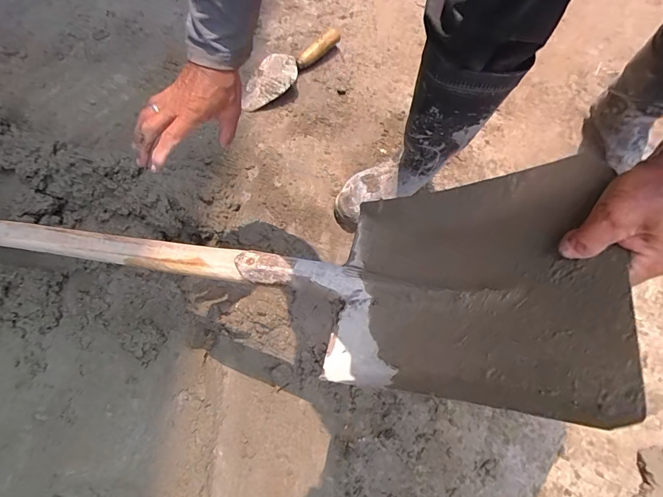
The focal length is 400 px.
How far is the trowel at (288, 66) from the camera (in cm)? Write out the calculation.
Opposite edges: (243, 111), (333, 28)
True span: about 28.3 cm
Apparent span = sqrt((333 - 243)^2 + (111 - 28)^2) = 122 px
Distance from the camera = focal length * true span / apparent span = 400 * 28.3 / 122 = 92.8 cm
